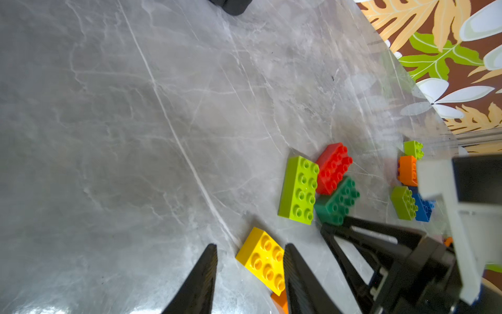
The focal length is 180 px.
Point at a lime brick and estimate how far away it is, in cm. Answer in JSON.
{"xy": [302, 170], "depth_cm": 19.4}
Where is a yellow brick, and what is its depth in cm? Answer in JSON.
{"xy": [260, 255], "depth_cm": 15.4}
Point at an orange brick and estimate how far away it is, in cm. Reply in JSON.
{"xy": [406, 167], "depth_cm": 33.6}
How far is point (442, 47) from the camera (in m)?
0.41
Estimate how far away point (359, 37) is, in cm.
33.7
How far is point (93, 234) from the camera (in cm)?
11.6
